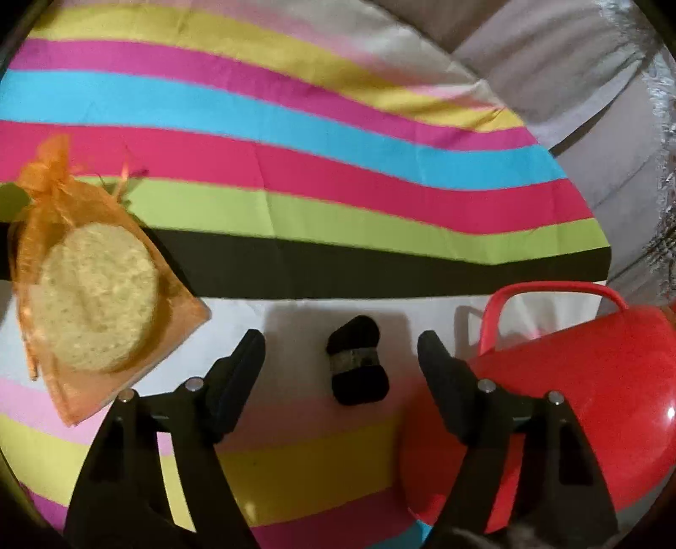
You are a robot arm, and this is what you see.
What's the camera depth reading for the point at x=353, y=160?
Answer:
0.266 meters
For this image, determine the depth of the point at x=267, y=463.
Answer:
0.096 meters
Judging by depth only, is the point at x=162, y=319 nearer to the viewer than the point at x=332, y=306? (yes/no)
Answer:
yes
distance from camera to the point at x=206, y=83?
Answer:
0.191 meters
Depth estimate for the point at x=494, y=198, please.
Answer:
0.320 meters
